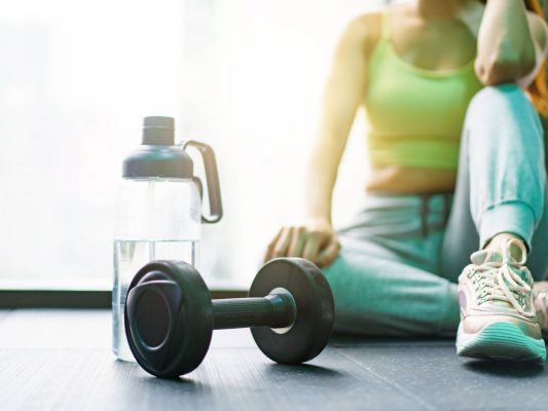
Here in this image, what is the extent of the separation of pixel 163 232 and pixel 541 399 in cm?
61

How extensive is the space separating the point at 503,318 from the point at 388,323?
0.45 meters

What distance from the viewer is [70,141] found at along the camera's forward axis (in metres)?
2.27

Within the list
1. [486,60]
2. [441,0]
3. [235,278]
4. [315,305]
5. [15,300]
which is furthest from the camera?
[235,278]

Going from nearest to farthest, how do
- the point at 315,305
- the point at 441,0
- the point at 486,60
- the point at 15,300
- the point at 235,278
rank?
the point at 315,305 → the point at 486,60 → the point at 441,0 → the point at 15,300 → the point at 235,278

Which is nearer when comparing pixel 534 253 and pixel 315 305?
pixel 315 305

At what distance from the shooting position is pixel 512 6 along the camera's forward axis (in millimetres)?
1495

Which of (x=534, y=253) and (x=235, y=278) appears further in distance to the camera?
(x=235, y=278)

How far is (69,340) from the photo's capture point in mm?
1389

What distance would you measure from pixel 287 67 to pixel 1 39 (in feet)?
3.13

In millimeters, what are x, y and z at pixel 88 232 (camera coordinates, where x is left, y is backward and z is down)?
(717, -2578, 106)

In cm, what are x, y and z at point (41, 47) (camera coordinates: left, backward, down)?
(80, -229, -54)

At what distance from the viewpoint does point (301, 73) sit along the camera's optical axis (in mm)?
2220

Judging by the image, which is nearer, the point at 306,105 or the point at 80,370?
the point at 80,370

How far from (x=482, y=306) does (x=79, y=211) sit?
1.82 meters

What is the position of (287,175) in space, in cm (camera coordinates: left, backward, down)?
(-4, -224, -10)

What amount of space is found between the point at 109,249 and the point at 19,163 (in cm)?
45

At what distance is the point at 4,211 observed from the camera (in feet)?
8.62

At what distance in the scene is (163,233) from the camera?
110 centimetres

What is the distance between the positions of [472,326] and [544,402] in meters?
0.21

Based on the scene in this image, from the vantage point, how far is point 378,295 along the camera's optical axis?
141 centimetres

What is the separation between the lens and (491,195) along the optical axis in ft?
4.03

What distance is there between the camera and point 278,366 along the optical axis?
1.06 meters
